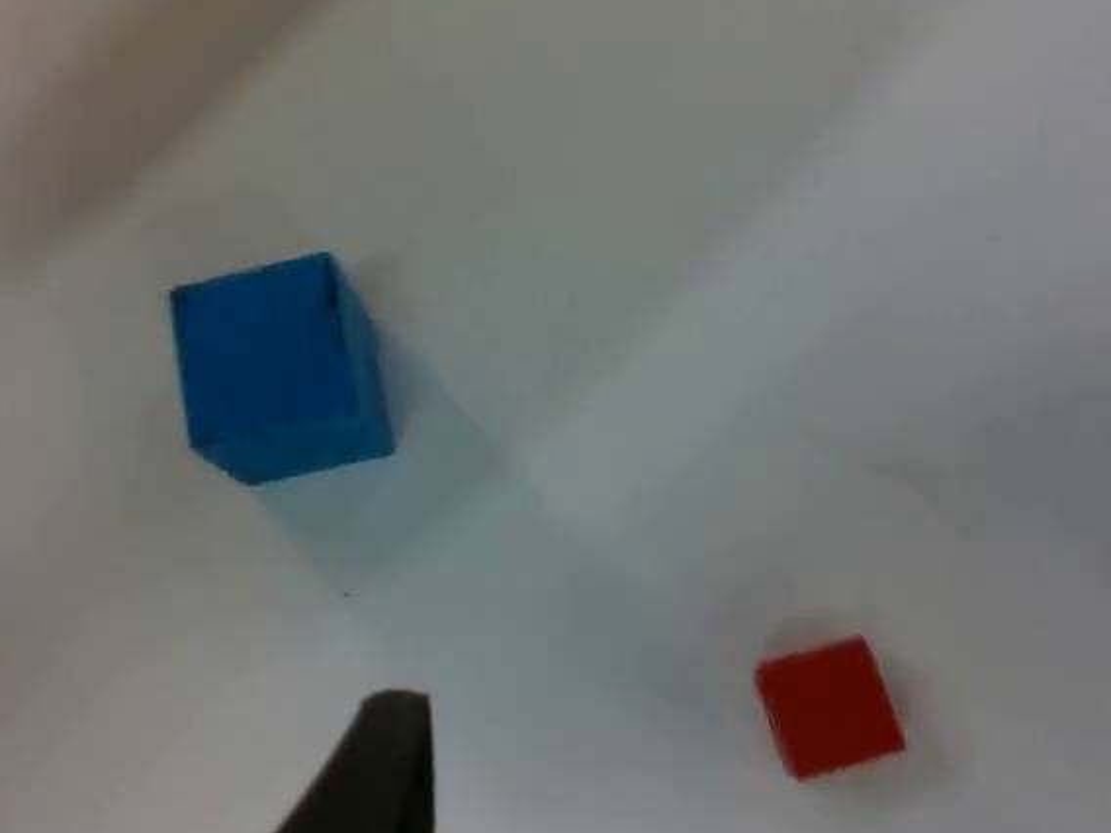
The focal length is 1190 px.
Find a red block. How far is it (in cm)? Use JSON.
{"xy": [828, 704], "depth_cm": 31.0}
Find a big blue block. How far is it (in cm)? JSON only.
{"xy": [276, 366], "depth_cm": 32.1}
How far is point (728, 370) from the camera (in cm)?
36.8
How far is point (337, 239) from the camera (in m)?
0.397
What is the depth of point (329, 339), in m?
0.321
